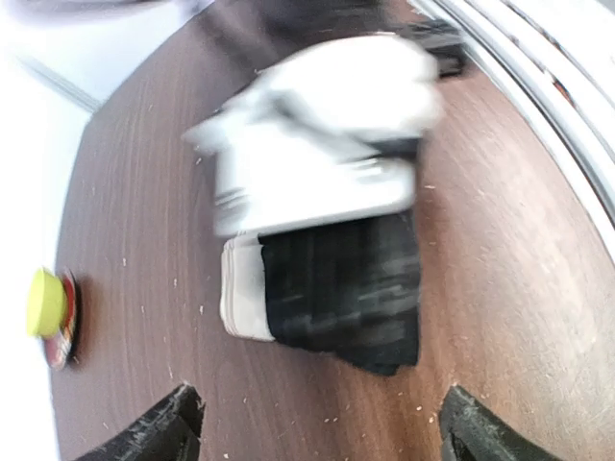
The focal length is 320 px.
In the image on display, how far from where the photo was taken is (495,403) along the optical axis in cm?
14.1

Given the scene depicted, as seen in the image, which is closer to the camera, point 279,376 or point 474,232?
point 474,232

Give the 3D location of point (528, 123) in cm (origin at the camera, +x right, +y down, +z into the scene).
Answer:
(14.3, -7.9, 17.6)

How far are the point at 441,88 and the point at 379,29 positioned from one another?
145 mm

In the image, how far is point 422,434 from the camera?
0.153 meters

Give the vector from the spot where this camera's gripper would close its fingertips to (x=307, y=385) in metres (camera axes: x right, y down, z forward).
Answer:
(-0.006, 0.040, 0.101)

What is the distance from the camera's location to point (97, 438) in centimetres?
28.4

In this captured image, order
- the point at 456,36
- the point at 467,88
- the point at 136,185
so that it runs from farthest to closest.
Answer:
the point at 136,185
the point at 467,88
the point at 456,36

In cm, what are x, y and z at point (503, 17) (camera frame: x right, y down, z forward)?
(16.5, -19.7, 20.6)

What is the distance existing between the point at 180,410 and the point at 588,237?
0.210m

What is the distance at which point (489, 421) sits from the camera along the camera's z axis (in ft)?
0.216

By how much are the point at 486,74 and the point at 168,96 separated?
1.417 feet

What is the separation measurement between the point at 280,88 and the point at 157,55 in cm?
67.4

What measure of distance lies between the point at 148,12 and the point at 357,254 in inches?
31.40

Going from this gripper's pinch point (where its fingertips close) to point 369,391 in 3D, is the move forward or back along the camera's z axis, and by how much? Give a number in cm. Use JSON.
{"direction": "forward", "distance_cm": 8.2}

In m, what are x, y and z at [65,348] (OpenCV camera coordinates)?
(-0.357, 0.154, 0.351)

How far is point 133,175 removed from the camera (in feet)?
1.304

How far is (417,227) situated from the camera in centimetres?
19.3

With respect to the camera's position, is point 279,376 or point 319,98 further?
point 279,376

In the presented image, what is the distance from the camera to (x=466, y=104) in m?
0.201

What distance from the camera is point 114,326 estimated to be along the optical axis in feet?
1.039

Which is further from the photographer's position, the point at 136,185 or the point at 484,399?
the point at 136,185

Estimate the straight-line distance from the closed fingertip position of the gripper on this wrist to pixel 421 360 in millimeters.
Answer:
96

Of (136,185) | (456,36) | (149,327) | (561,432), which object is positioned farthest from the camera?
(136,185)

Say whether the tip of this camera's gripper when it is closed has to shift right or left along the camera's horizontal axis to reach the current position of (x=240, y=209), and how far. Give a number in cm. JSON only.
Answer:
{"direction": "left", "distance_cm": 1.8}

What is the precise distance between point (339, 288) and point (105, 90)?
93.4 centimetres

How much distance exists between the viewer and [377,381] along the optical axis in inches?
6.90
